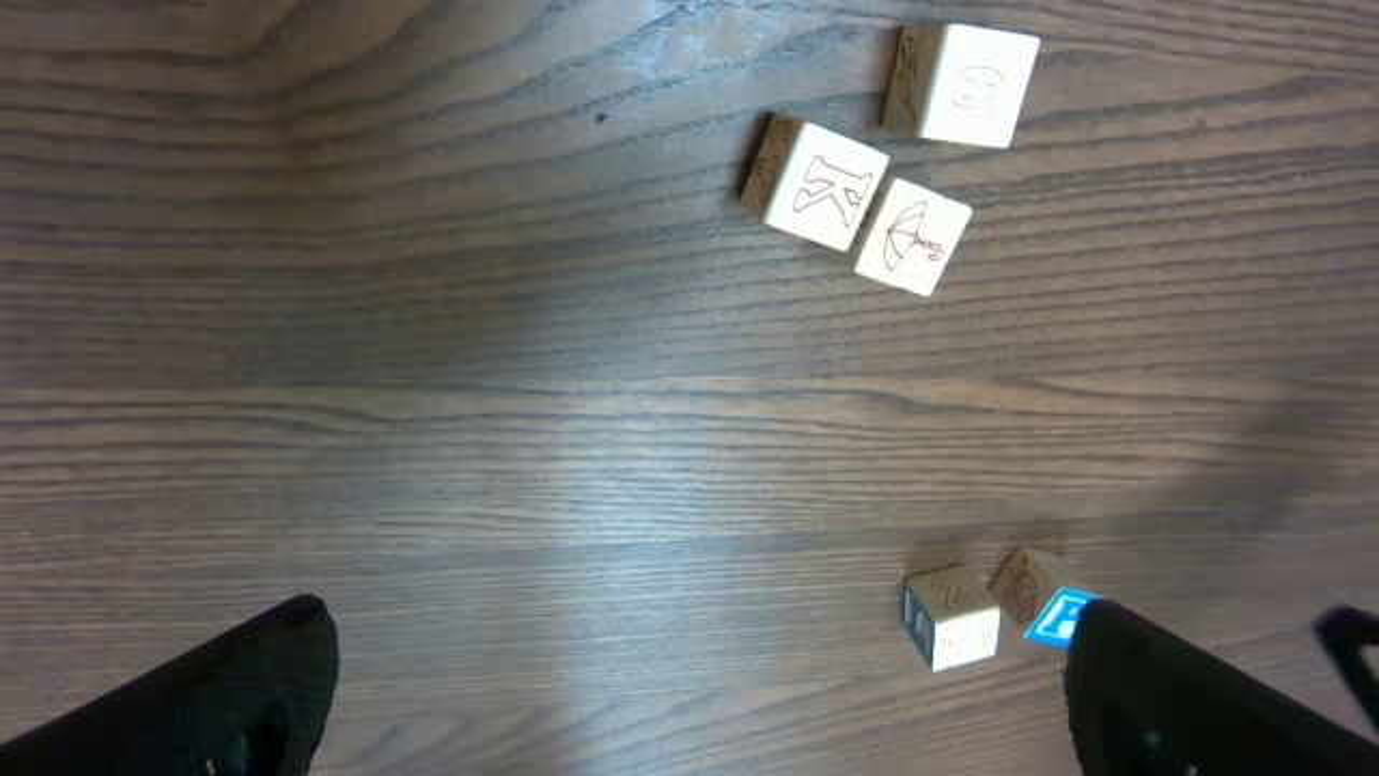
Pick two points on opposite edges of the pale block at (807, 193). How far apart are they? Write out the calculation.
Physical size: about 2.9 cm
Opposite edges: (792, 232), (833, 132)
Apparent size = sqrt((833 - 792)^2 + (232 - 132)^2) = 108 px
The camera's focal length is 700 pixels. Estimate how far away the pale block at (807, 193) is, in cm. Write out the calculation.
Distance = focal length * physical size / apparent size = 700 * 2.9 / 108 = 18.8 cm
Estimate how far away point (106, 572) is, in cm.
24.2
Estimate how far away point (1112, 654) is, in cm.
8.3
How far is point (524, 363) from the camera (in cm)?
23.8
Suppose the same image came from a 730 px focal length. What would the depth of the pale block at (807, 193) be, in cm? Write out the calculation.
Distance = focal length * physical size / apparent size = 730 * 2.9 / 108 = 19.6 cm
